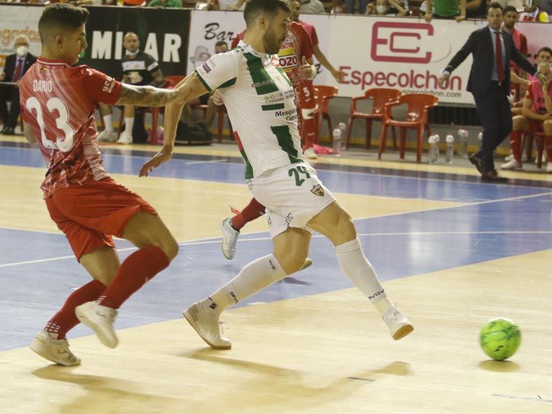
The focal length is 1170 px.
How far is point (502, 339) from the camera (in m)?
6.52
